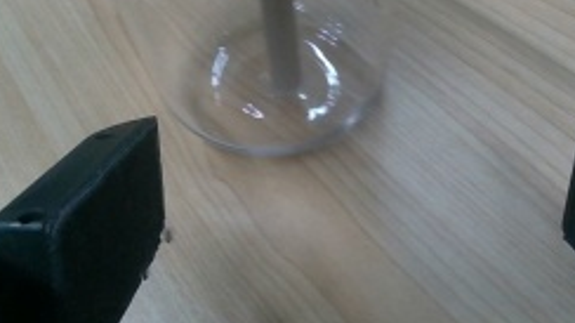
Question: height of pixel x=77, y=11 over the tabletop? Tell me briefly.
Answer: It's 0.000 m up.

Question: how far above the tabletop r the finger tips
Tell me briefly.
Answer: The tips are 0.036 m up.

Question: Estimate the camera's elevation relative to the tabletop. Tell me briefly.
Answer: The camera is at 0.131 m.

